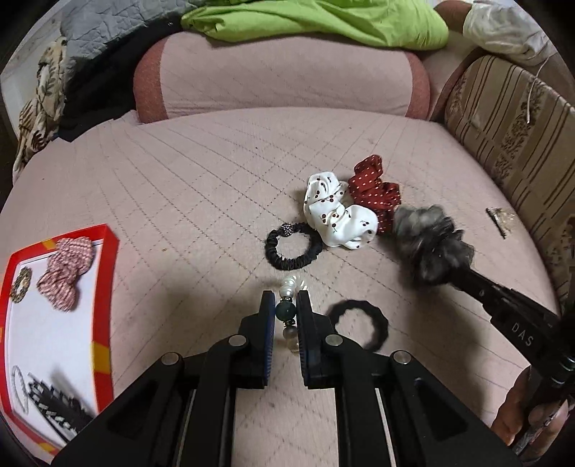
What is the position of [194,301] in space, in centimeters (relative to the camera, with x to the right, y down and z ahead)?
(-8.1, 5.5, 17.9)

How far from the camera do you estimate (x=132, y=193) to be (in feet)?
0.812

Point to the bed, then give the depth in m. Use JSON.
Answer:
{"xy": [216, 180], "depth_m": 0.266}

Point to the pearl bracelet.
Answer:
[289, 305]

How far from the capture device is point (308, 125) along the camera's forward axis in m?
0.365

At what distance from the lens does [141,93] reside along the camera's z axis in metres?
0.351

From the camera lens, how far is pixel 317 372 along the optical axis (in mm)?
64

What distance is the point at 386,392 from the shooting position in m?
0.057

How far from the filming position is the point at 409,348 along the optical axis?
162mm

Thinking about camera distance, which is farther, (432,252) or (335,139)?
(335,139)

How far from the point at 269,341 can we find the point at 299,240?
0.148 meters

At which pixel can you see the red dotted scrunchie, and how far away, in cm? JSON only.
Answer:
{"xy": [374, 187], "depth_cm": 20.2}

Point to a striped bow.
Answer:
(65,273)

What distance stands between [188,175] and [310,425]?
0.311 meters

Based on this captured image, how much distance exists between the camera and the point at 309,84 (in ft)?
1.341

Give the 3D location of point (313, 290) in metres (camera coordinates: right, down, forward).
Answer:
(0.025, 0.046, 0.195)

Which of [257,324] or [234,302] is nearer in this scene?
[257,324]

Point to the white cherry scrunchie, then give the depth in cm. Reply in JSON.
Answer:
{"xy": [338, 212], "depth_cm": 19.7}

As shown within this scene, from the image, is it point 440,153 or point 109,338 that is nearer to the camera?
point 109,338

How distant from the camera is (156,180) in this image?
26.3cm

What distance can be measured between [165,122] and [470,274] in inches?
21.94

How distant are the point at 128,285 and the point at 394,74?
675mm
